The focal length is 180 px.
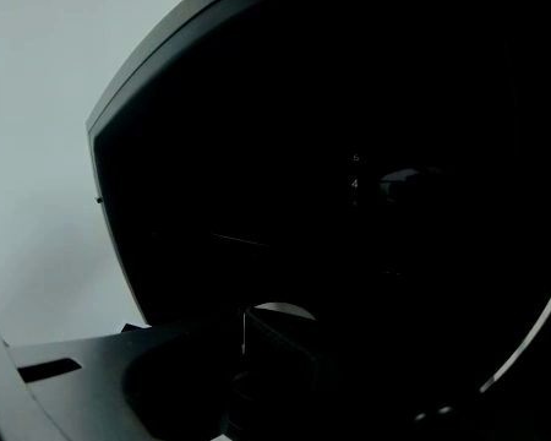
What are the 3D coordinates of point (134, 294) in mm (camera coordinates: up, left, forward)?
(-119, 215, 226)

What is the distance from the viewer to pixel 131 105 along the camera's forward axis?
0.101 m

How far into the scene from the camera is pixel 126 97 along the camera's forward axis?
0.307 ft

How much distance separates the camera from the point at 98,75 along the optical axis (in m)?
0.436

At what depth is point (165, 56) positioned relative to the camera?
6.7 centimetres

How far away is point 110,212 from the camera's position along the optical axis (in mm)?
184

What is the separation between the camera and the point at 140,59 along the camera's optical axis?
0.246 feet

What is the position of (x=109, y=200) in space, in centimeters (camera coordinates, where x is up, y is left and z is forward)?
(2.6, 21.2, 18.1)

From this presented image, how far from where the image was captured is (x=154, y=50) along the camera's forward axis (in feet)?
0.224

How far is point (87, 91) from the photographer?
442mm

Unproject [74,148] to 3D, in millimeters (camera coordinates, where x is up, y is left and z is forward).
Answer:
(300, 816, 462)

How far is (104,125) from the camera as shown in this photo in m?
0.125
